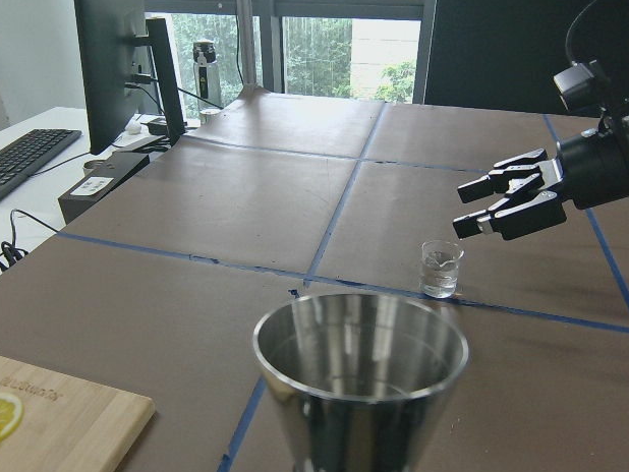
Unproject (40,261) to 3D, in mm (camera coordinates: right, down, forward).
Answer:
(-382, 36, 656)

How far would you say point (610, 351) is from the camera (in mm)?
518

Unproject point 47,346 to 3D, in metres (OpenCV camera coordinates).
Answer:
(-0.296, 0.123, 0.522)

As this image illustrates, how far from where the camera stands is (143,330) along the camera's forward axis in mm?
545

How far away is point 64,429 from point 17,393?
7.4 centimetres

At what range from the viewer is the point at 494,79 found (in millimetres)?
1561

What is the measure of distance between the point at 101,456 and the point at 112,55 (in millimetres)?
772

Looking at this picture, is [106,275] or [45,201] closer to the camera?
[106,275]

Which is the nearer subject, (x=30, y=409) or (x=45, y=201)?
(x=30, y=409)

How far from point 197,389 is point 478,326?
1.055 ft

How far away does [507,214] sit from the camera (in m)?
0.483

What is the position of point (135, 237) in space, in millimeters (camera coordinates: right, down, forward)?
(-269, 2, 711)

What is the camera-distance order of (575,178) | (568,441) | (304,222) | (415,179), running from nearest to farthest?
(568,441) → (575,178) → (304,222) → (415,179)

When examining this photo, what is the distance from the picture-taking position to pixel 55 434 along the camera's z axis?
1.342 feet

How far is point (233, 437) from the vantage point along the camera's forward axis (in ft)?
1.405

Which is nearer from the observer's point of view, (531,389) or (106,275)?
(531,389)

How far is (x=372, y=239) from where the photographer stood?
2.325 ft

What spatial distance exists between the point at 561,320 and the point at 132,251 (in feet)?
1.874

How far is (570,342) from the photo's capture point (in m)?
0.530

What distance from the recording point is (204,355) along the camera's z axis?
0.513 meters

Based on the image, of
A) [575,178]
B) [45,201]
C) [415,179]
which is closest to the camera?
[575,178]

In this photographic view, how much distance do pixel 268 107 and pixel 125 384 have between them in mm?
912

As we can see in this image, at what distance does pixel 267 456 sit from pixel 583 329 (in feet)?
1.267
